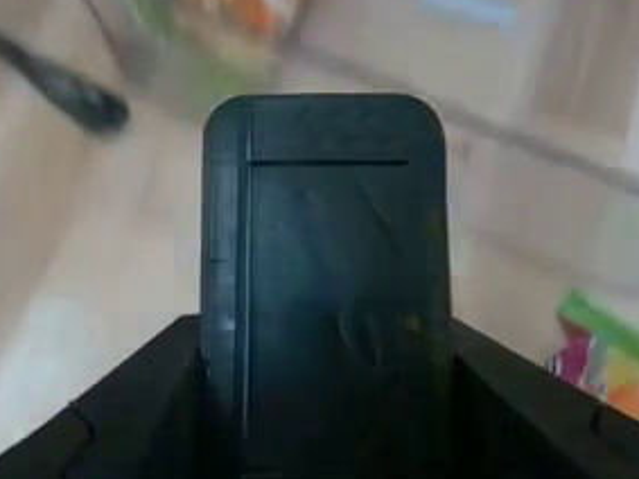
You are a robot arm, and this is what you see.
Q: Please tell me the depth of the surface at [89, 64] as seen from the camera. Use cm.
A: 26.9cm
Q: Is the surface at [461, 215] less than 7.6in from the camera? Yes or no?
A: no
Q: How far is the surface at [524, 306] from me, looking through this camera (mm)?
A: 264mm
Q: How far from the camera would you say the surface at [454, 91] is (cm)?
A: 28.5cm
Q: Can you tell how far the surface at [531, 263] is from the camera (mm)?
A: 269mm
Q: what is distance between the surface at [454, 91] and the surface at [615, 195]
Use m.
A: 0.070m
